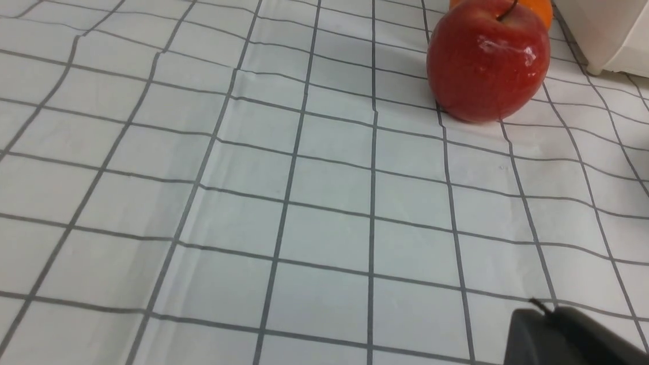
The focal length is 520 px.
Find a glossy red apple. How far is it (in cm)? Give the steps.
Pixel: (488, 61)
Endpoints: (426, 61), (550, 61)
Size in pixels = 550 - 426 = 124 px
Actual size ≈ 7.0 cm
Distance from the camera = focal length × actual size / size in pixels = 520 × 7.0 / 124 = 29.4 cm
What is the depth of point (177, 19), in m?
0.340
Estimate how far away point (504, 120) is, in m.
0.352
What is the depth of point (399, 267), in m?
0.240
